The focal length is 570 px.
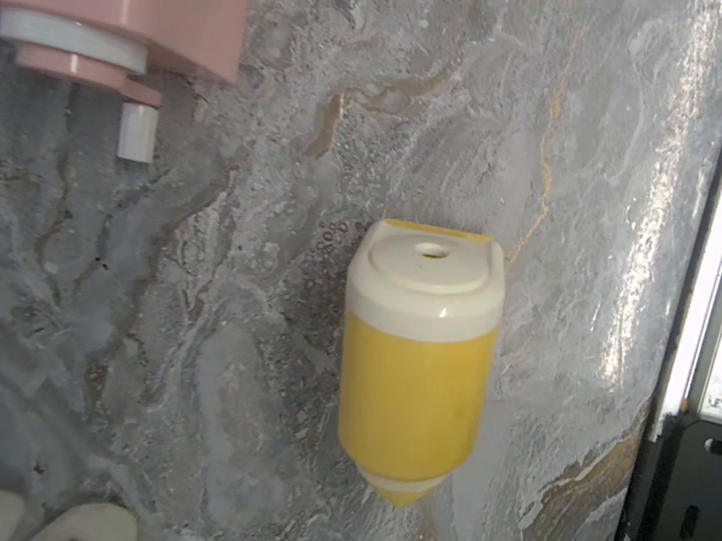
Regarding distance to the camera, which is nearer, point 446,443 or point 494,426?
point 446,443

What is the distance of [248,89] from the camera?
0.256 metres

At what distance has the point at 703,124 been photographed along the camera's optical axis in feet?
0.724

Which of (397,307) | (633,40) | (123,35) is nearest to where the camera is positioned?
(397,307)

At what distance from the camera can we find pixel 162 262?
268 mm

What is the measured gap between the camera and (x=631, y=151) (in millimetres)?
227

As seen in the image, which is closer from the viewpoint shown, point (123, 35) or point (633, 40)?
point (123, 35)

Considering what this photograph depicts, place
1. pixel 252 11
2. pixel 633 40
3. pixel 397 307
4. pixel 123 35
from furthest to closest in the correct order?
pixel 252 11 → pixel 633 40 → pixel 123 35 → pixel 397 307

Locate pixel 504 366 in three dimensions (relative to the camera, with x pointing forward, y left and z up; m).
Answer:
(0.246, -0.064, -0.040)

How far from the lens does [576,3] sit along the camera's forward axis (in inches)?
8.93

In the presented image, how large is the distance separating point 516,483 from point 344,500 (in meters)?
0.078

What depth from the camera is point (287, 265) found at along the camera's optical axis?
25.9 centimetres

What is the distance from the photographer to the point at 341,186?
0.252m

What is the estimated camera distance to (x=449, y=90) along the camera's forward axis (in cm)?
24.0

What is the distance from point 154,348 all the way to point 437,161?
0.140 meters

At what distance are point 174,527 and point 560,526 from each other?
17.1 centimetres

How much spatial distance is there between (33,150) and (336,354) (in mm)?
139

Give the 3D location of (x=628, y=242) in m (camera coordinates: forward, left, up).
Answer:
(0.231, -0.117, 0.012)

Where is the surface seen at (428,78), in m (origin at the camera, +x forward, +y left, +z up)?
(0.241, -0.029, 0.075)

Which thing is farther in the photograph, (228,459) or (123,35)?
(228,459)

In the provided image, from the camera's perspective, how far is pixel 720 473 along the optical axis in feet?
0.720

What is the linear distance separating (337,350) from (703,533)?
183 mm

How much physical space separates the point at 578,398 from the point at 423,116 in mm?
135
